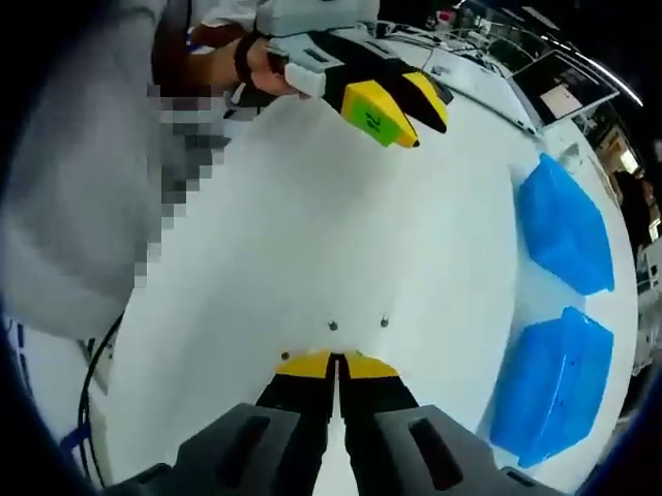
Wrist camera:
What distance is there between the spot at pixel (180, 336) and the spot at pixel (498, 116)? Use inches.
I'd say 20.6 in.
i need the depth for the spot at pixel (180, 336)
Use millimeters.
Approximately 123 mm.
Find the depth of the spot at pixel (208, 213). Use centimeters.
About 16.2 cm from the camera.
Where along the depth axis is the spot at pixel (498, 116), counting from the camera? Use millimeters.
I'd say 252 mm.
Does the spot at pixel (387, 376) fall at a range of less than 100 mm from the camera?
yes
